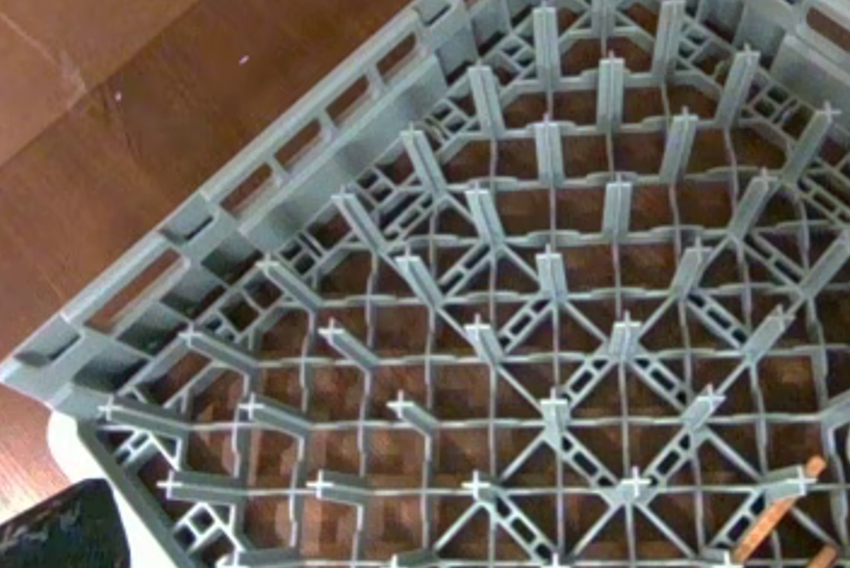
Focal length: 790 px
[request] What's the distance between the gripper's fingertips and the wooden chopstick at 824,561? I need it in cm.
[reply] The gap is 37.9 centimetres.
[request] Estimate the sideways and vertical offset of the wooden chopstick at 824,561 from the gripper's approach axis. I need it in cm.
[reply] Go 16.5 centimetres to the right and 25.9 centimetres down.
